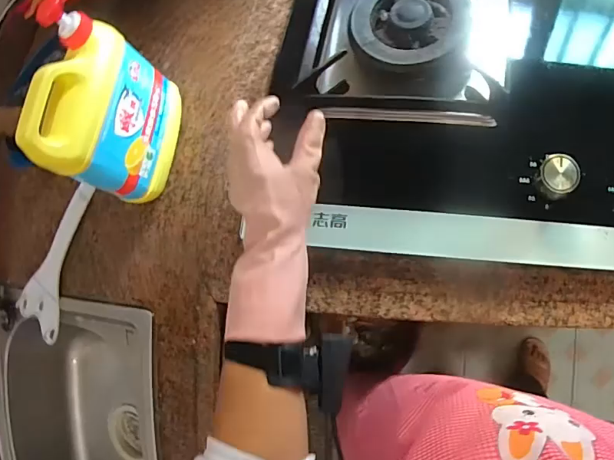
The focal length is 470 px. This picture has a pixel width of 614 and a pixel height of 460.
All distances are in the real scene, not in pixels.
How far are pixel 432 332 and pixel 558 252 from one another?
759 millimetres

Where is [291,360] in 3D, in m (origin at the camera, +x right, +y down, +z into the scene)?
(-0.017, 0.104, 0.375)

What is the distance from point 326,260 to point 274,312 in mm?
140

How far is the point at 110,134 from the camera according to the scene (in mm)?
439

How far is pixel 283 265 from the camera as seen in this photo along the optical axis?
37.5 cm

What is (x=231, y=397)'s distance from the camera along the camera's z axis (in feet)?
1.160

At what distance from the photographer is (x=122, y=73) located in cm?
43.7

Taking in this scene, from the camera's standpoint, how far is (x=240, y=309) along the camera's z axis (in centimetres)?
37.4

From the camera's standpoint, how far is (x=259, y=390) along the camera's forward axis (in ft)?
1.154

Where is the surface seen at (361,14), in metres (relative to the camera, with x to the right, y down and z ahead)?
(0.044, -0.227, 0.461)

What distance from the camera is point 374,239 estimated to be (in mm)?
456

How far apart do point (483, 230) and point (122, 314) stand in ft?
1.451

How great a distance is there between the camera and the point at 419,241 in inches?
17.49

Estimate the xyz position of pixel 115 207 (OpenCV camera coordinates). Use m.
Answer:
(-0.259, -0.030, 0.587)

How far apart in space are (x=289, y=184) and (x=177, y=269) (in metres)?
0.231

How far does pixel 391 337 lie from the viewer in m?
1.054
